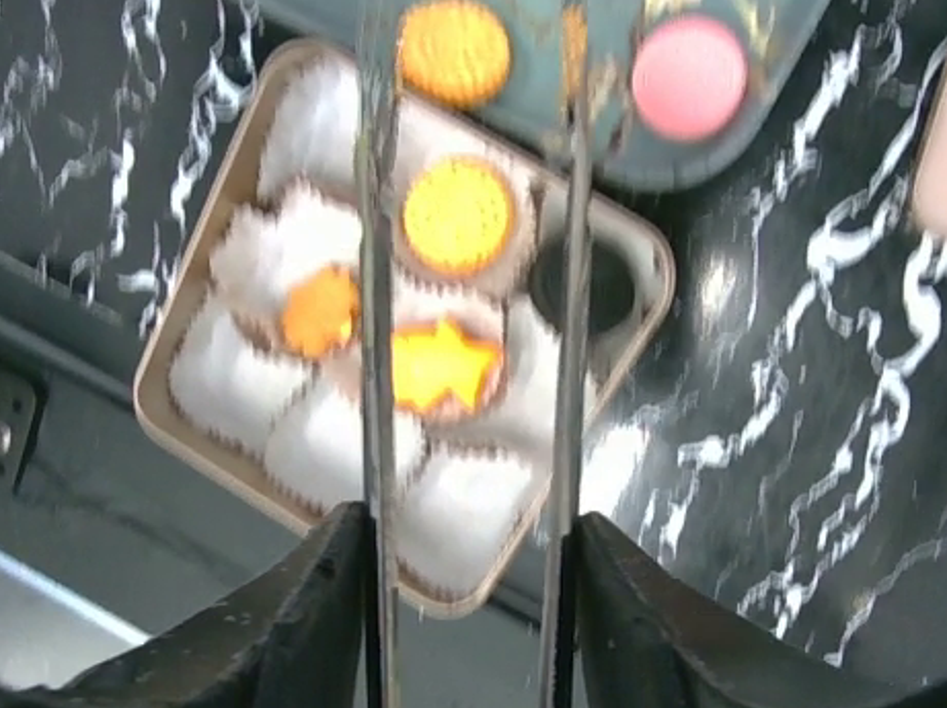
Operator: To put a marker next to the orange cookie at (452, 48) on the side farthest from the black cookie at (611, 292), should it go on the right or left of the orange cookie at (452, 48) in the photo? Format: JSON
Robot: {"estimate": "left"}
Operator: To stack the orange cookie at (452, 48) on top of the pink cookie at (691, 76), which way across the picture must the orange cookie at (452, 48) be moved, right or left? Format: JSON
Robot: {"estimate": "right"}
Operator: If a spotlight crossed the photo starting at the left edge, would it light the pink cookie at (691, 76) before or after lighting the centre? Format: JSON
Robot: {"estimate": "after"}
